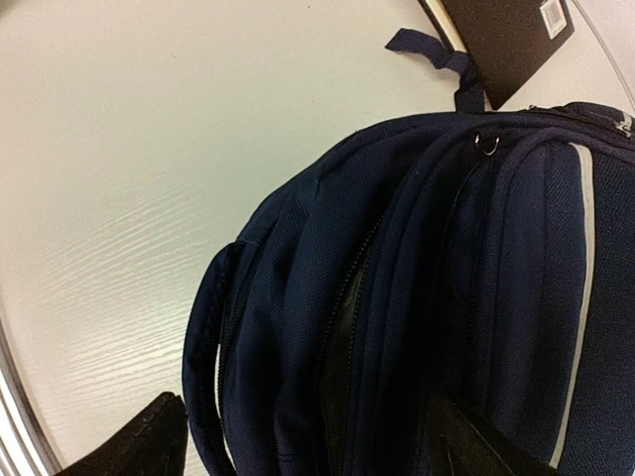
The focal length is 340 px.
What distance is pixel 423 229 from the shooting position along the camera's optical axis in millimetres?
102

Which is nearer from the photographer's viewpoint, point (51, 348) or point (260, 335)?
point (260, 335)

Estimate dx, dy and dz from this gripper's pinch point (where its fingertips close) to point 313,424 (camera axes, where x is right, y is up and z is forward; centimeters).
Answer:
(-0.1, -1.3, 1.2)

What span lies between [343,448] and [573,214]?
0.12 meters

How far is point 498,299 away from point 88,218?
24.8 centimetres

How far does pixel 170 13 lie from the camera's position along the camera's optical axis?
0.23 metres

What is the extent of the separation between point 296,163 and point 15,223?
23.1 centimetres

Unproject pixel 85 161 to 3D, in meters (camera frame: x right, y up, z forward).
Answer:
(-0.168, 0.058, 0.213)

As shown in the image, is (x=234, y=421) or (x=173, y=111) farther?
(x=173, y=111)

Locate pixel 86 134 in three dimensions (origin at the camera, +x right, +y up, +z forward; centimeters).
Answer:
(-17.1, 8.0, 21.5)

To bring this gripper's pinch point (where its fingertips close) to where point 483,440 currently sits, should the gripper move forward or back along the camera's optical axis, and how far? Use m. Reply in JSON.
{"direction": "back", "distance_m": 0.028}

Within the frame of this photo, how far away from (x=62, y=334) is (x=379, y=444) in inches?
9.01

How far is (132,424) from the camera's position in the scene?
0.07 metres

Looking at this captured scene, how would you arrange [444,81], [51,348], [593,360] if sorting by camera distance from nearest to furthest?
1. [593,360]
2. [51,348]
3. [444,81]

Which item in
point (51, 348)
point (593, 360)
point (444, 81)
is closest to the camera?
point (593, 360)

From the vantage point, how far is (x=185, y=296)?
0.692ft

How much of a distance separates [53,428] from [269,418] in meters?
0.22

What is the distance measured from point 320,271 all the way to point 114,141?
199 millimetres

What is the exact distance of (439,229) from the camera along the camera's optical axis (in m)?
0.10

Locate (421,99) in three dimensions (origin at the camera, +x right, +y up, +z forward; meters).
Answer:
(0.085, 0.107, 0.239)

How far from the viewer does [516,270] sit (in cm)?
9.4

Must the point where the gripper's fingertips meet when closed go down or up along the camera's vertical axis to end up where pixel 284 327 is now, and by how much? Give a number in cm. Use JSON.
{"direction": "up", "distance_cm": 2.1}

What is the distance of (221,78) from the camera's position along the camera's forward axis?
0.747ft

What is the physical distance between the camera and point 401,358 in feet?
0.33

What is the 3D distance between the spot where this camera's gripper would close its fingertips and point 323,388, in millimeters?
13

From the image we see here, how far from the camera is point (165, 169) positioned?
0.22 meters

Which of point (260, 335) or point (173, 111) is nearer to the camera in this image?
point (260, 335)
